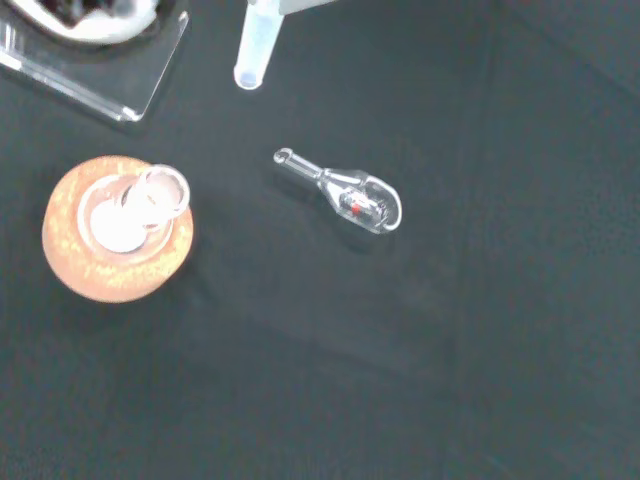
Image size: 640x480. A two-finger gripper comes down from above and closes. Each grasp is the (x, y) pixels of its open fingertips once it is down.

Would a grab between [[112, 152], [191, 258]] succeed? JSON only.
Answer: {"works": true}

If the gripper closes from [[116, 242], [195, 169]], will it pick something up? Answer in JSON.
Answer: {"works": true}

